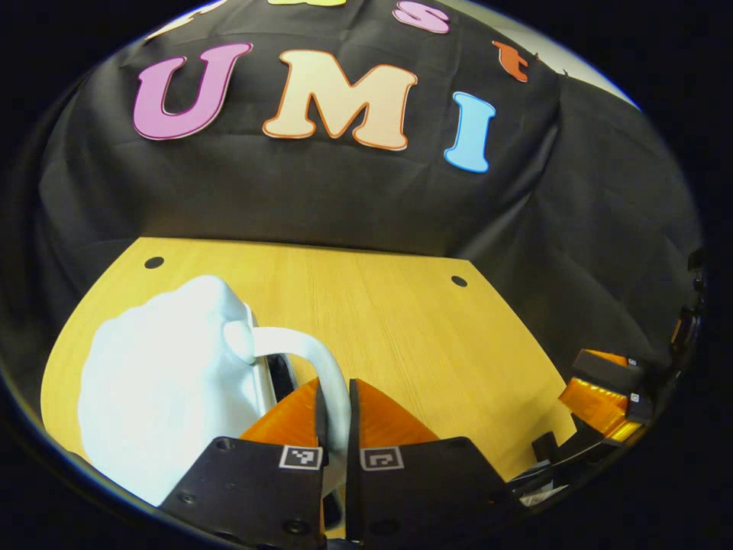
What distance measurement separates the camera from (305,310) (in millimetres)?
457

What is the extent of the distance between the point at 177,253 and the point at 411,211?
63.8 centimetres

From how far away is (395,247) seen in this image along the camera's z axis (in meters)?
0.725

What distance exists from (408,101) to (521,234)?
615 millimetres

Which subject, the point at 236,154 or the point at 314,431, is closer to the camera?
the point at 314,431

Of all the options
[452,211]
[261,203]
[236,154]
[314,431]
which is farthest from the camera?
[452,211]

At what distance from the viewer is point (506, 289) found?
2.642 ft

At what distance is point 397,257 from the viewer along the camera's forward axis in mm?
724

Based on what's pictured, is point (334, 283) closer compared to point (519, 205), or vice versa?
point (334, 283)

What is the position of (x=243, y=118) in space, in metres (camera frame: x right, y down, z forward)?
(-0.244, -0.377, 0.363)

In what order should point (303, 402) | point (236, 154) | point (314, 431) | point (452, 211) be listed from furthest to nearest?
point (452, 211)
point (236, 154)
point (303, 402)
point (314, 431)

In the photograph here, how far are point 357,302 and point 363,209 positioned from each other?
0.274 m

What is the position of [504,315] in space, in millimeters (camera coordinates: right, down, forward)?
(397, 128, 612)

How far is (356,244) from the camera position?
68.9 centimetres

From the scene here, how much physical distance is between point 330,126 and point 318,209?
237 mm

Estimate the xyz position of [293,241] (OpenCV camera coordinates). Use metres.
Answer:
(-0.196, -0.105, 0.633)

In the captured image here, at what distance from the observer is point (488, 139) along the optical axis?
1.783ft

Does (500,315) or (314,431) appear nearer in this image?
(314,431)

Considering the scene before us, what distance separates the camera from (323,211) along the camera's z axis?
0.588 metres

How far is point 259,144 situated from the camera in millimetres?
420

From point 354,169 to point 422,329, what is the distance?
433mm

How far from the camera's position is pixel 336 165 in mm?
504

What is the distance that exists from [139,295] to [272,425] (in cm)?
50.6
